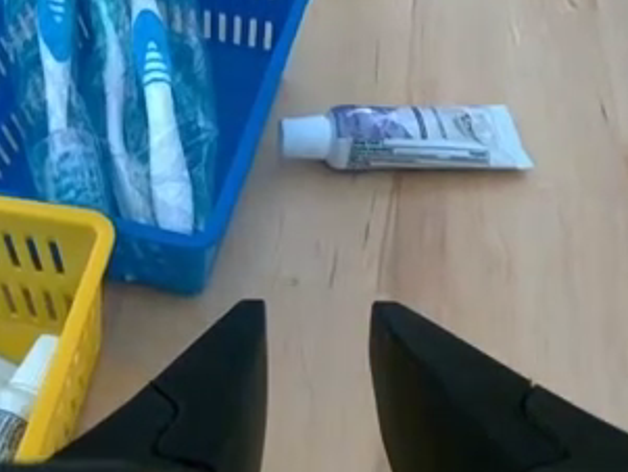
shallower of pixel (361, 333) and pixel (576, 78): pixel (361, 333)
foreground pick, pixel (409, 28) vs pixel (90, 439): pixel (90, 439)
pixel (307, 470) z distance from camera: 207 mm
distance camera to pixel (470, 270): 253 mm
pixel (407, 82) z distance from camera: 307 mm
pixel (576, 78) to pixel (409, 28) dist: 80 mm
